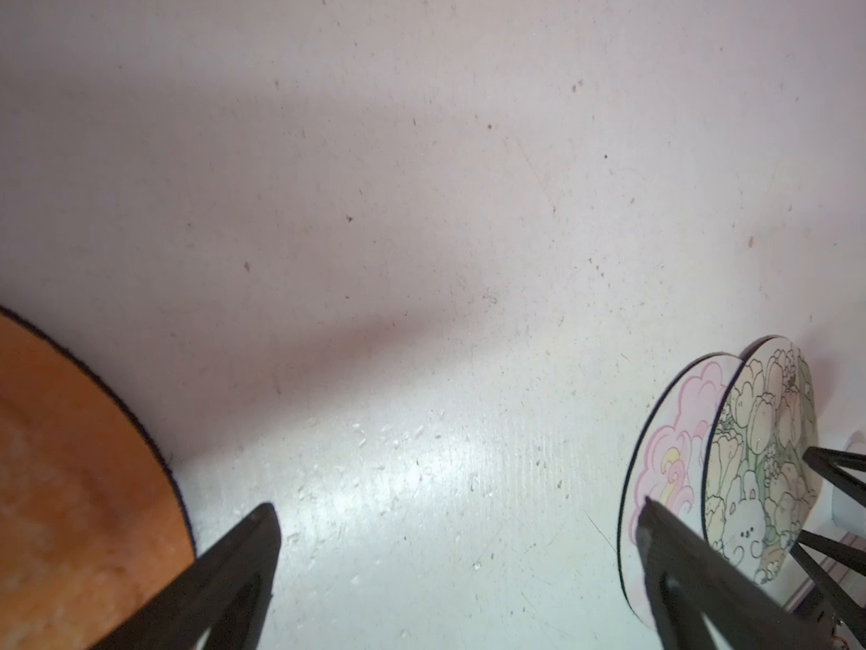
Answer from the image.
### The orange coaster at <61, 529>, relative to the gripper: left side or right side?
left

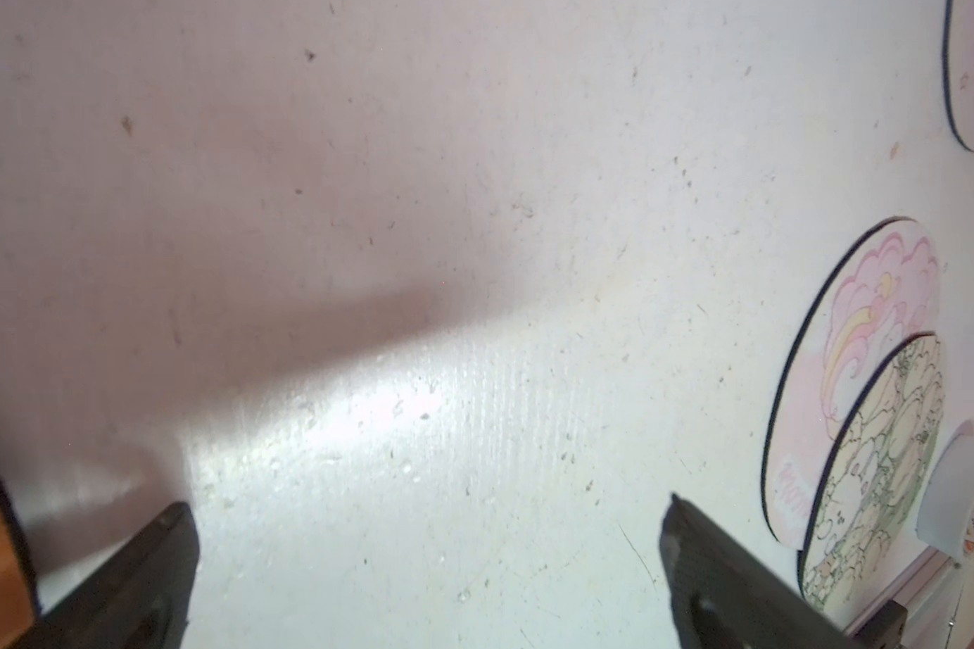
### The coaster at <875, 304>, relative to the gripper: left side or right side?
right

